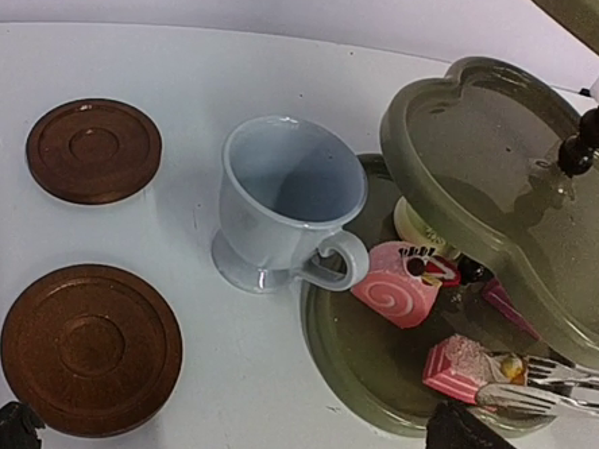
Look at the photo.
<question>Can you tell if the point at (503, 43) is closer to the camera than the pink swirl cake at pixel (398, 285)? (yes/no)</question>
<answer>no</answer>
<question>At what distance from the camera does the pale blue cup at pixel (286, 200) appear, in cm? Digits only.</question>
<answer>31.7</answer>
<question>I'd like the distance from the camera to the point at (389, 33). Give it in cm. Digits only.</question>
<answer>59.2</answer>
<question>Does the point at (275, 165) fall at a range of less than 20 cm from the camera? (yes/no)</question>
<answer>no</answer>
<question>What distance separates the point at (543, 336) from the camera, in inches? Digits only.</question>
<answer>8.2</answer>
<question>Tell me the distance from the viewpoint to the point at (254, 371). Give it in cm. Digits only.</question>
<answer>27.8</answer>
